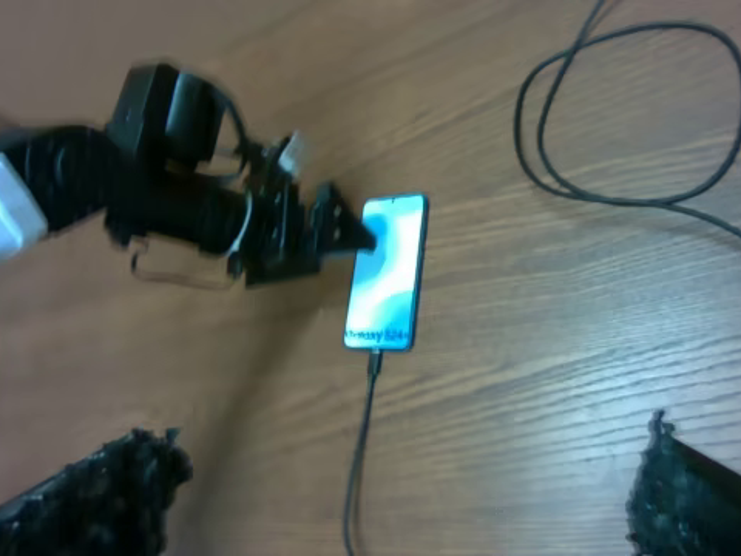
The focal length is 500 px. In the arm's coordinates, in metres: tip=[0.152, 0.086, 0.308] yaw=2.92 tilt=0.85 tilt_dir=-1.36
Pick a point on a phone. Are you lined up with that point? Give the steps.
Phone: pixel (382, 308)
Where the gripper would land, going straight down: (598, 446)
Error right in the image ≈ -0.185 m
Error up in the image ≈ 0.126 m
Image right, in the arm's axes = (cos(yaw), sin(yaw)) = (cos(2.92), sin(2.92)) = (-0.976, 0.220)
Image up, in the arm's axes = (-sin(yaw), cos(yaw)) = (-0.220, -0.976)
Move = error right × image right + error up × image up = -0.185 × (-0.976, 0.220) + 0.126 × (-0.220, -0.976) = (0.153, -0.164) m
New position = tip + move = (0.152, 0.086) + (0.153, -0.164) = (0.305, -0.078) m
Length of the move = √(0.153² + (-0.164)²) = 0.224 m
Lined up (within 0.02 m)? 0.224 ≥ 0.02, so no
